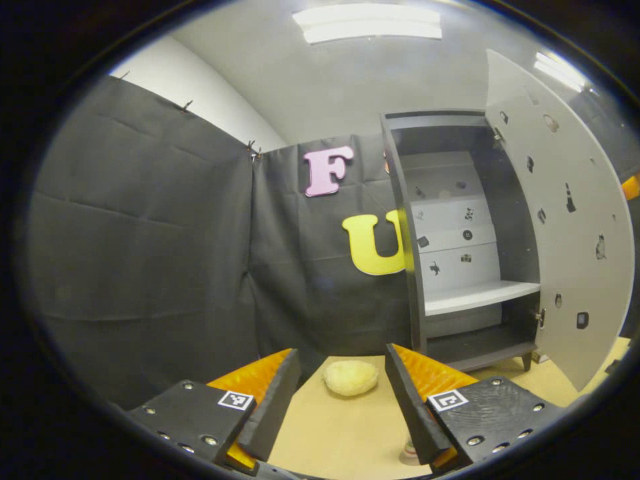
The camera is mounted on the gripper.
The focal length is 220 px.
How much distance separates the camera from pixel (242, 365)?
About 31.9 inches

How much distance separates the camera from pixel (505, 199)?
About 19.6 inches

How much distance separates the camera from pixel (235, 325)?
About 34.9 inches

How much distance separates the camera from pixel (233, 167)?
About 45.2 inches

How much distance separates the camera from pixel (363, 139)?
About 45.1 inches

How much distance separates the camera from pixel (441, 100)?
About 66.7 inches

